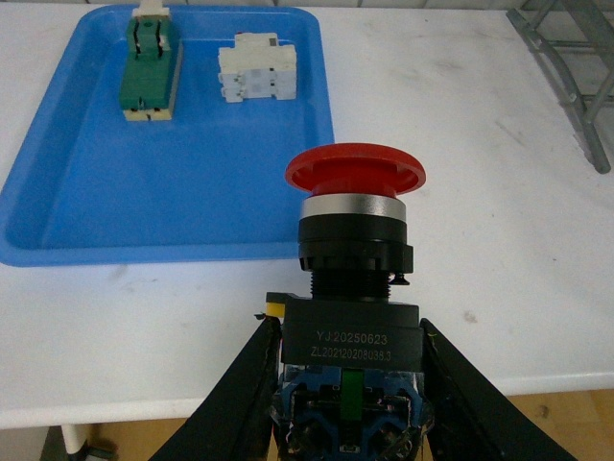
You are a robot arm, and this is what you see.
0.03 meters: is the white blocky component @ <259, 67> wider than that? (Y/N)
Y
